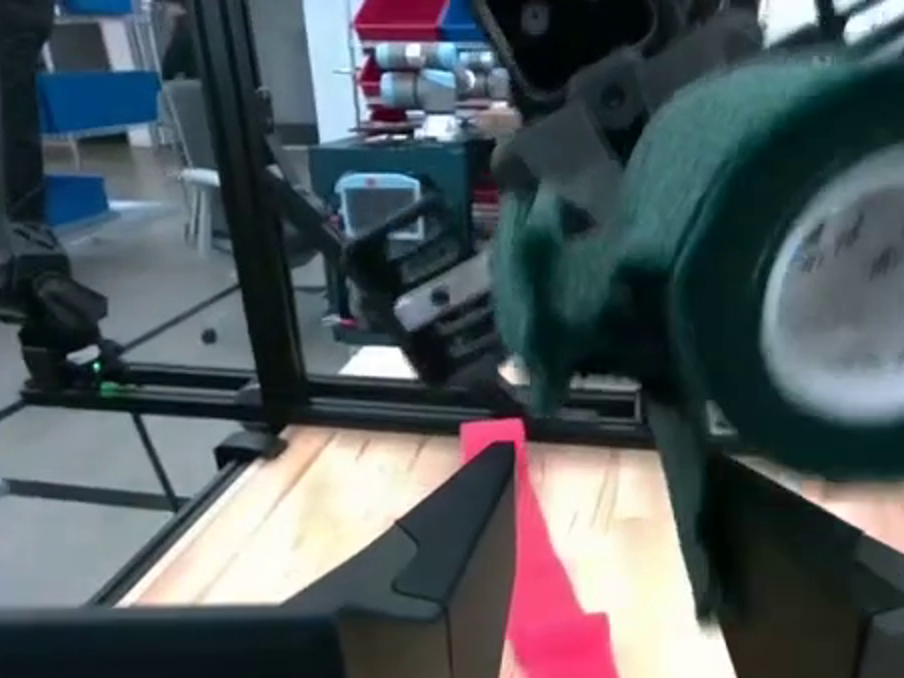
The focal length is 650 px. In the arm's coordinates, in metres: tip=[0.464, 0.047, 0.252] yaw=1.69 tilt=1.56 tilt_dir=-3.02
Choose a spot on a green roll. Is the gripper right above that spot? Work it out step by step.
Green roll: pixel (847, 261)
Spot straight below the gripper: below the image
Error right in the image ≈ 0.022 m
Error up in the image ≈ -0.025 m (measured parallel to the ground, though from here the point appears above the landing spot)
Image right, in the arm's axes = (cos(yaw), sin(yaw)) = (cos(1.69), sin(1.69)) = (-0.119, 0.993)
Image up, in the arm's axes = (-sin(yaw), cos(yaw)) = (-0.993, -0.119)
Move = error right * image right + error up * image up = 0.022 * (-0.119, 0.993) + (-0.025) * (-0.993, -0.119) = (0.022, 0.025) m
New position = tip + move = (0.464, 0.047) + (0.022, 0.025) = (0.486, 0.072) m
Distance to move = sqrt(0.022^2 + 0.025^2) = 0.033 m
Lined up (within 0.02 m)? 0.033 >= 0.02, so no
